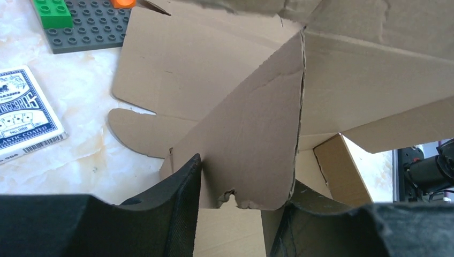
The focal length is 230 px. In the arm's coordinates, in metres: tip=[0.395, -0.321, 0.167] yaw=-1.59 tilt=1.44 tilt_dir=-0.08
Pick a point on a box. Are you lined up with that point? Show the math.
Box: at (32, 129)
Going straight down, the gripper lands at: (182, 208)
Error right in the picture ~ -0.159 m
Error up in the picture ~ 0.054 m
Picture right, in the arm's axes = (cos(yaw), sin(yaw)) = (cos(-1.59), sin(-1.59)) = (-0.019, -1.000)
Picture up, in the arm's axes = (-sin(yaw), cos(yaw)) = (1.000, -0.019)
Move = error right * picture right + error up * picture up = -0.159 * (-0.019, -1.000) + 0.054 * (1.000, -0.019) = (0.057, 0.158) m
Goal = tip + move = (0.395, -0.321) + (0.057, 0.158) = (0.452, -0.163) m
Length of the move = sqrt(0.057**2 + 0.158**2) = 0.168 m
Lined up (within 0.02 m)? 0.168 >= 0.02, so no
